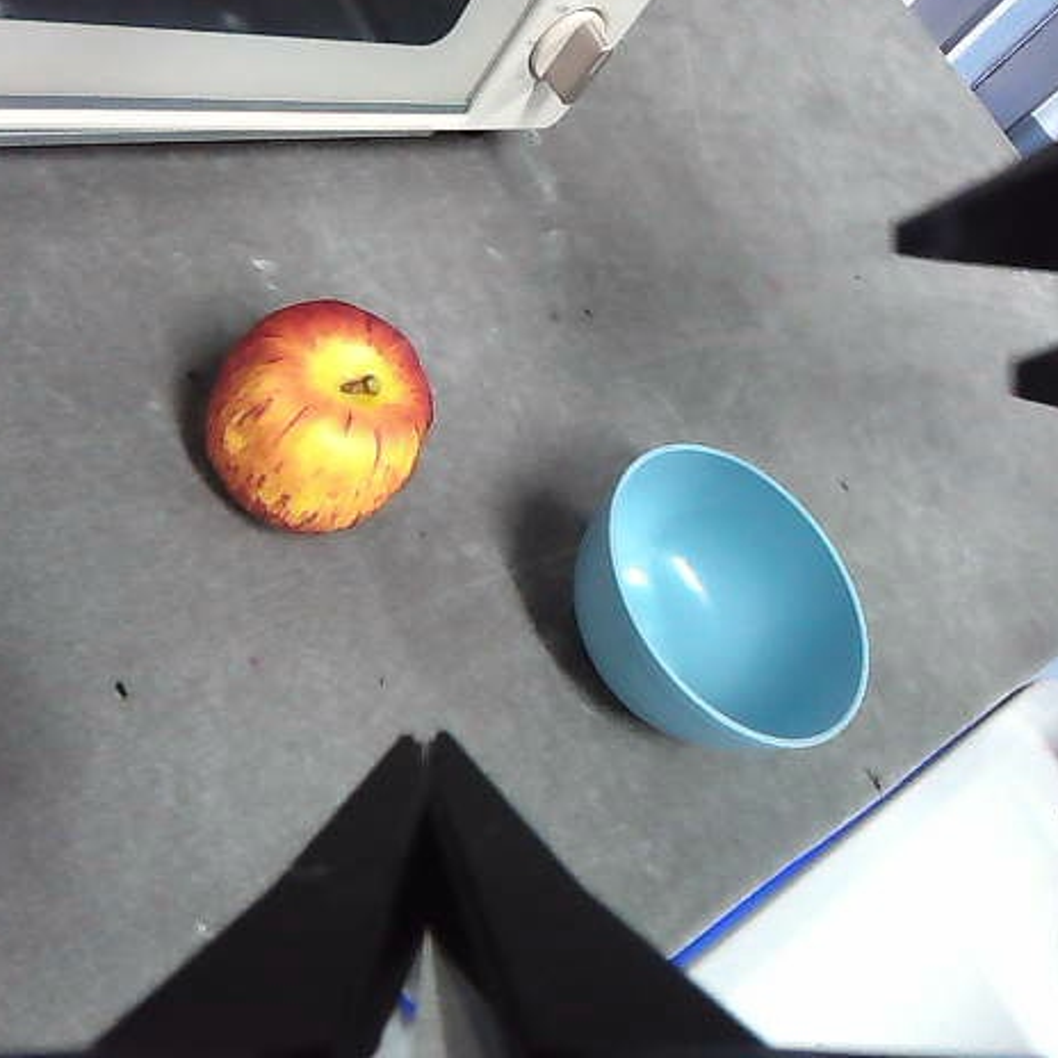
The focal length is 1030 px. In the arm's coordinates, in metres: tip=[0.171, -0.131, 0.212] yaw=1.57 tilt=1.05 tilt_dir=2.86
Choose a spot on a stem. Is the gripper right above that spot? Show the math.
Stem: pixel (356, 386)
Going straight down, the gripper lands at: (103, 1041)
Error right in the image ≈ 0.035 m
Error up in the image ≈ 0.183 m
Image right, in the arm's axes = (cos(yaw), sin(yaw)) = (cos(1.57), sin(1.57)) = (0.001, 1.000)
Image up, in the arm's axes = (-sin(yaw), cos(yaw)) = (-1.000, 0.001)
Move = error right × image right + error up × image up = 0.035 × (0.001, 1.000) + 0.183 × (-1.000, 0.001) = (-0.183, 0.035) m
Target = tip + move = (0.171, -0.131) + (-0.183, 0.035) = (-0.012, -0.096) m
Distance to move = √((-0.183)² + 0.035²) = 0.186 m
Lined up (within 0.02 m)? 0.186 ≥ 0.02, so no
